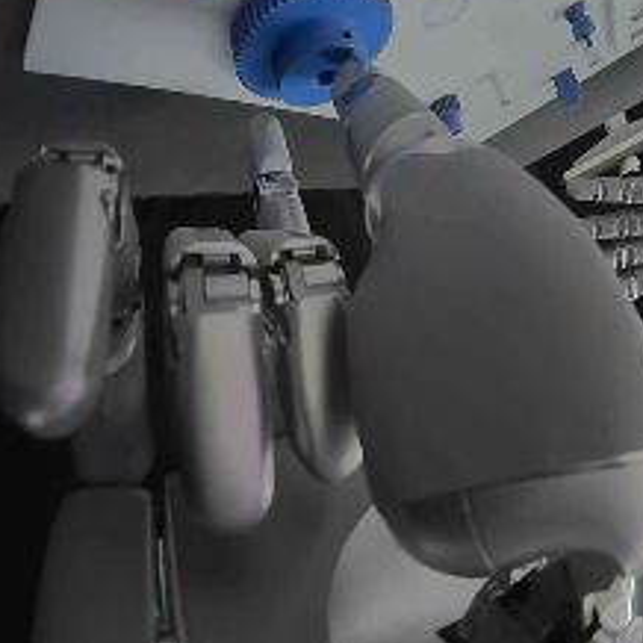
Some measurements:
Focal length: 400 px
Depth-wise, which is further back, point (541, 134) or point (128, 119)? point (541, 134)
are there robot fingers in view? yes, several robot fingers are in view.
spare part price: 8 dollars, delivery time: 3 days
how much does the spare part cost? 8 dollars
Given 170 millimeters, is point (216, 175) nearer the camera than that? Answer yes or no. no
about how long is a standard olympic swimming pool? an olympic swimming pool is 50 meters long.
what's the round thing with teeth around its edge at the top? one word gear
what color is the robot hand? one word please gray
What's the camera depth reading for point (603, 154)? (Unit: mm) 1339 millimeters
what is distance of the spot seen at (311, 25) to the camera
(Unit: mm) 111 millimeters
